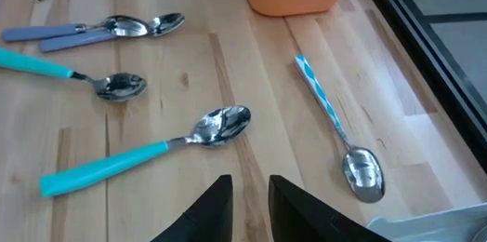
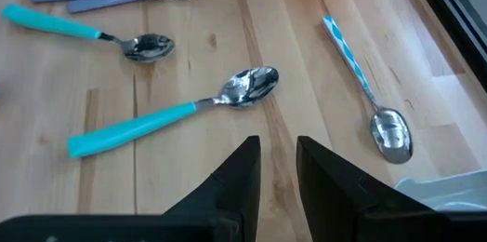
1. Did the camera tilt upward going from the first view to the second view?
no
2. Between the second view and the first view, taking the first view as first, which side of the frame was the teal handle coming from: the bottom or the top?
the bottom
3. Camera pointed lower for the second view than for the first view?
yes
